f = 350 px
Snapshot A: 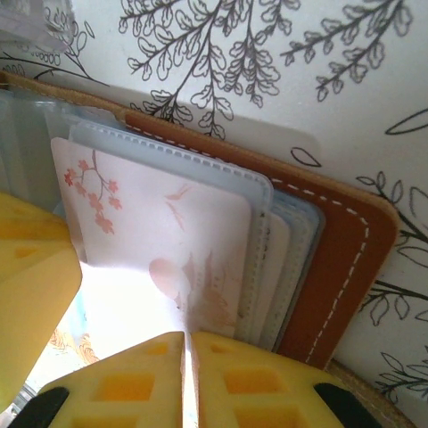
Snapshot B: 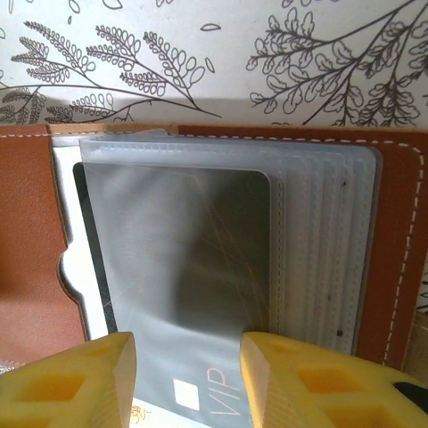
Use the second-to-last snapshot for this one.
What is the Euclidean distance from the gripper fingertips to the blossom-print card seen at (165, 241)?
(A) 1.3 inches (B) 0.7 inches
A
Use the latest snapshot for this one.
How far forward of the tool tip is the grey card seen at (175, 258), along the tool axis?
0.3 inches
